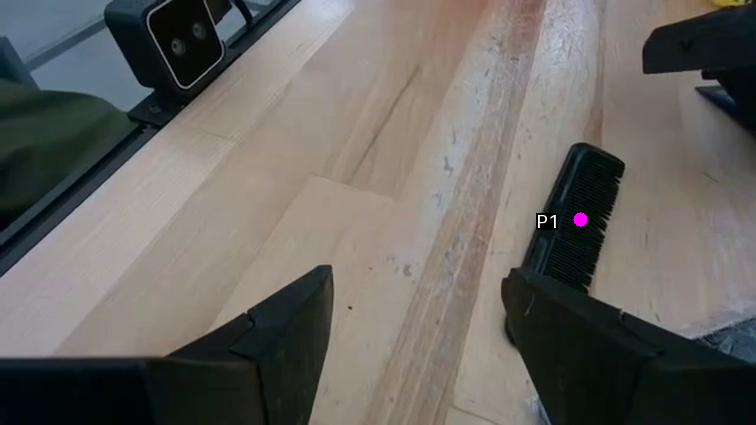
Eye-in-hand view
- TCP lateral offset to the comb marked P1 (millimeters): right by 85
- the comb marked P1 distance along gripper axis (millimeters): 75
